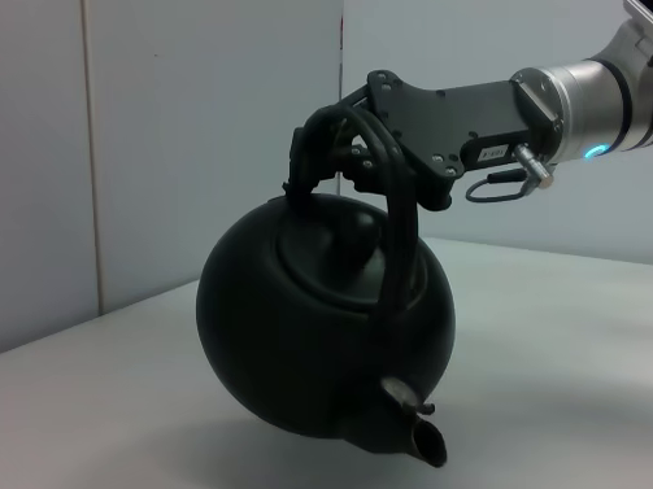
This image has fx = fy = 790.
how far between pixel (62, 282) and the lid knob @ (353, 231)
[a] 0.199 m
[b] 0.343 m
b
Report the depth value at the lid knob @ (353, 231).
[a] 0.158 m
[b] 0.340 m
b
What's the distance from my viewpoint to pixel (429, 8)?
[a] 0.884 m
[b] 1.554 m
a
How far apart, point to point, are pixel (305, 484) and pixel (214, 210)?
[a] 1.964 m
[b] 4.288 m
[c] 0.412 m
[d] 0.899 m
c
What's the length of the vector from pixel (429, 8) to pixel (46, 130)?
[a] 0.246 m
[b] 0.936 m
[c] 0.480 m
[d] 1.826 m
c
